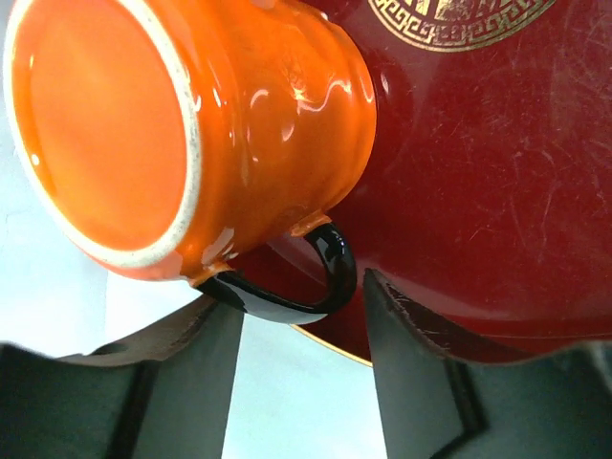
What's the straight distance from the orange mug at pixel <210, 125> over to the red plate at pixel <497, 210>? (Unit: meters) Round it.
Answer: 0.10 meters
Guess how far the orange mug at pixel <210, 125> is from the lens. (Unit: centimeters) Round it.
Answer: 8 centimeters
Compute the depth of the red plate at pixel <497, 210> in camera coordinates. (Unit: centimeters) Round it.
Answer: 13 centimeters
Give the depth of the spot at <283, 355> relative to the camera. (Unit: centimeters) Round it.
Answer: 20 centimeters
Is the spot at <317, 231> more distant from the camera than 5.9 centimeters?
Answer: yes
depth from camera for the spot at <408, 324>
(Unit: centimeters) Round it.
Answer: 9 centimeters
